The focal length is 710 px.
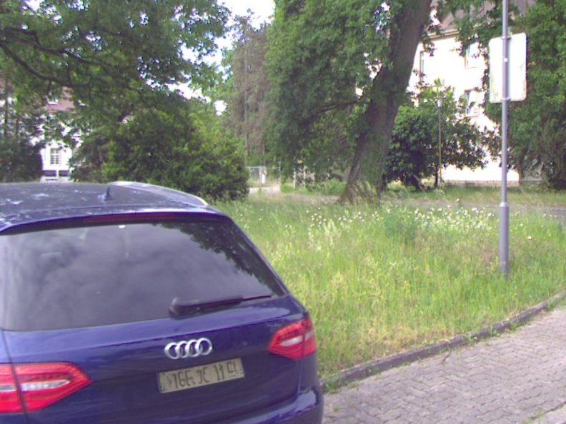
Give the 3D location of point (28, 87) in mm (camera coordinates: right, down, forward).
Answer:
(-9756, -4618, 27238)

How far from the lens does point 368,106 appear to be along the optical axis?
22.5 meters

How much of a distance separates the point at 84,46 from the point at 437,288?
21239 mm

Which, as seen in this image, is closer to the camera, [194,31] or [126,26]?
[126,26]

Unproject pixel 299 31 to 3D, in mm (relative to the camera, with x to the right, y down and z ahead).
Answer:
(483, -4922, 19875)

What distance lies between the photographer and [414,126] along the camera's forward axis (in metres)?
40.7

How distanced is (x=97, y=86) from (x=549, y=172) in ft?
97.4

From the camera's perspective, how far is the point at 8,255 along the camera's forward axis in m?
3.16

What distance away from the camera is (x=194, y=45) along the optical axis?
3976 centimetres

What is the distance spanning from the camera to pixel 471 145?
139 ft

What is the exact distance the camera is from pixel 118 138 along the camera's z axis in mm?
27334

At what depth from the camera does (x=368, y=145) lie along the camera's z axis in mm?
22451

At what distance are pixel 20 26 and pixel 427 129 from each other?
77.6ft

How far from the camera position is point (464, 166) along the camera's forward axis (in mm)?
52895

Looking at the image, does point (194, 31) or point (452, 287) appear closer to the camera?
point (452, 287)

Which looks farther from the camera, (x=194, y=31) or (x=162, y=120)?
(x=194, y=31)

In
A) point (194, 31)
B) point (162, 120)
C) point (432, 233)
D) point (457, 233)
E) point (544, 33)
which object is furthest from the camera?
point (194, 31)

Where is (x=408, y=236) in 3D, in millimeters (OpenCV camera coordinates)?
(1580, 292, 8935)

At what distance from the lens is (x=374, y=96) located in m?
21.0

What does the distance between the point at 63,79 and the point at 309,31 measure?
1134 centimetres

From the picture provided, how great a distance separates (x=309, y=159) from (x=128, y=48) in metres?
7.30

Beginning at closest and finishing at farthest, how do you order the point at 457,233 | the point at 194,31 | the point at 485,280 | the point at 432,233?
the point at 485,280 → the point at 432,233 → the point at 457,233 → the point at 194,31

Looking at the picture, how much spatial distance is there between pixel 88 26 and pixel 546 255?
685 inches
